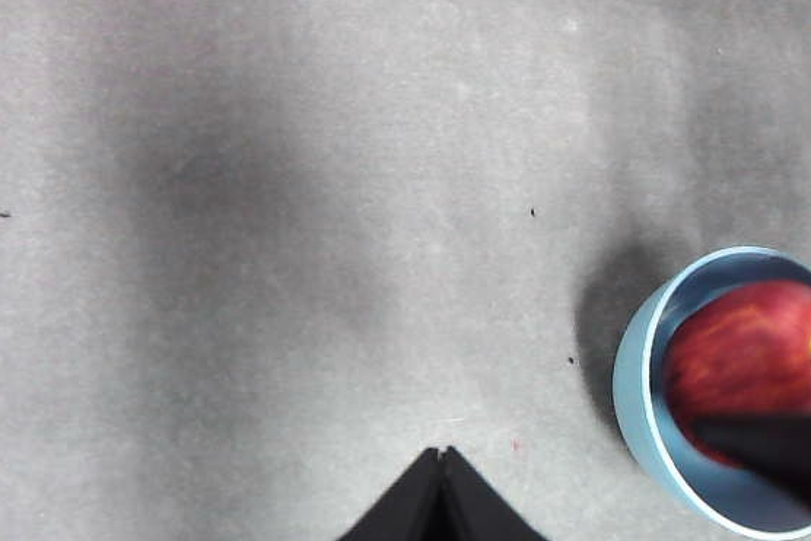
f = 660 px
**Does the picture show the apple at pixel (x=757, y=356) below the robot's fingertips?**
no

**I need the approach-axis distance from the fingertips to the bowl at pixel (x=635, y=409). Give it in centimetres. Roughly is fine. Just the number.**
12

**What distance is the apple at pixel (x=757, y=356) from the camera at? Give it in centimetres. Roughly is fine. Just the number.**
24

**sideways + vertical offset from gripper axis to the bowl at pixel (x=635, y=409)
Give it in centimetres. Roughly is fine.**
right 8, down 5

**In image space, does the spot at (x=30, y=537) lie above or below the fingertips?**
below

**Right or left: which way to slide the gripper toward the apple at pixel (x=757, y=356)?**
right

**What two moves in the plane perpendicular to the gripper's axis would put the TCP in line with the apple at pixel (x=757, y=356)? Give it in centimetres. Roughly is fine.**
right 12, down 2

